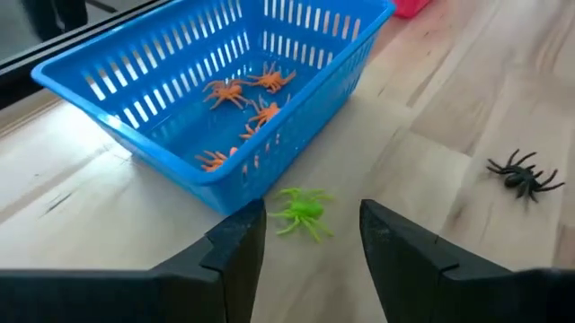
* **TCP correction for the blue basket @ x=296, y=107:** Left by 7 millimetres and up by 38 millimetres.
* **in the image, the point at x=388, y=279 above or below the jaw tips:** Below.
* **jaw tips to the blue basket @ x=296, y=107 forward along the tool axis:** 15 millimetres.
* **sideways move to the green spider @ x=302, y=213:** Left by 4 millimetres.
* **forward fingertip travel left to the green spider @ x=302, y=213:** 28 millimetres.
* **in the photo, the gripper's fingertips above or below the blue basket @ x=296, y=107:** Below.
